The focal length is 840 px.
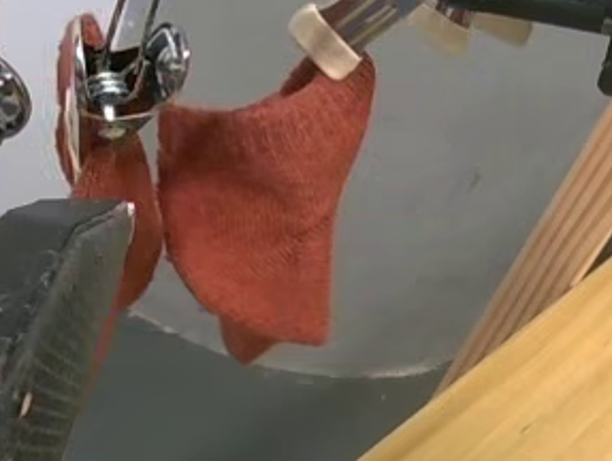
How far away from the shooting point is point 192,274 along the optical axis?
23.9 centimetres

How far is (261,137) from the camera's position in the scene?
227 mm

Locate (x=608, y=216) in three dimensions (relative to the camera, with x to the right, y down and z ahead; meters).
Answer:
(0.211, -0.009, 0.579)

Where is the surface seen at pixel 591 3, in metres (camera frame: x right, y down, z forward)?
(0.076, -0.060, 0.220)

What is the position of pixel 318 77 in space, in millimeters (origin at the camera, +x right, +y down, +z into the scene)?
(4, -41, 231)

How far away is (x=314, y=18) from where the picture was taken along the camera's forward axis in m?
0.230

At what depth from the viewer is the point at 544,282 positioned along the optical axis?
2.062 feet

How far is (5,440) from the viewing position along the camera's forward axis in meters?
0.066

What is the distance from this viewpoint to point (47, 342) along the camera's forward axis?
7.4cm

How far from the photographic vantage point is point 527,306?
64.9cm

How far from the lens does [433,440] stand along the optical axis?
1.524 ft

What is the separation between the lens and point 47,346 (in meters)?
0.074
